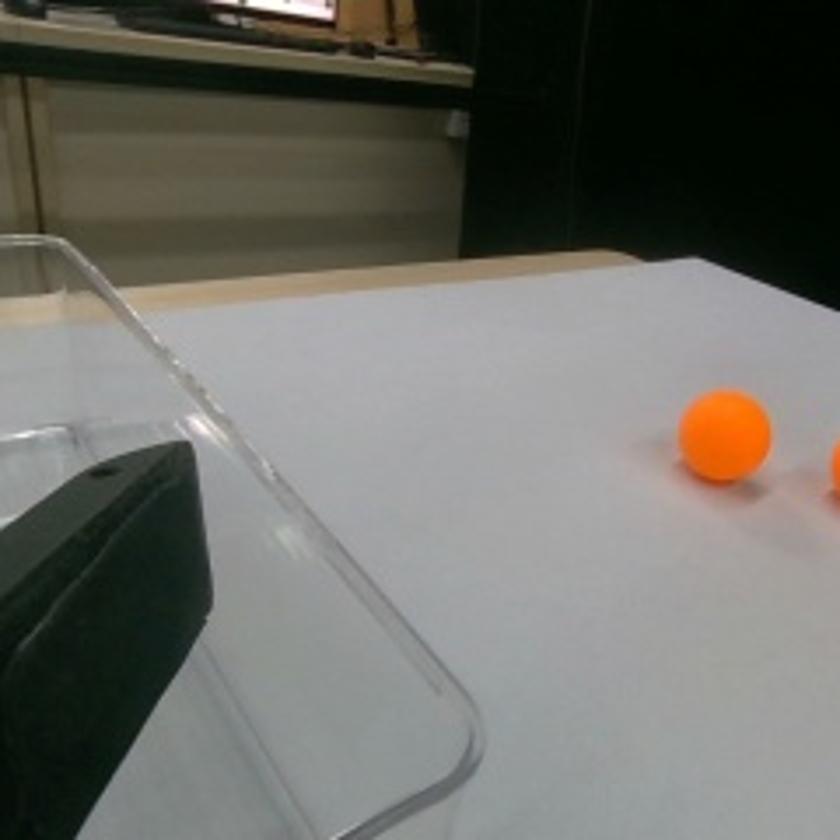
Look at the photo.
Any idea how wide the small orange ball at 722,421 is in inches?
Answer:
1.4 in
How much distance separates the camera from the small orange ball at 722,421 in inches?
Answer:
12.6 in
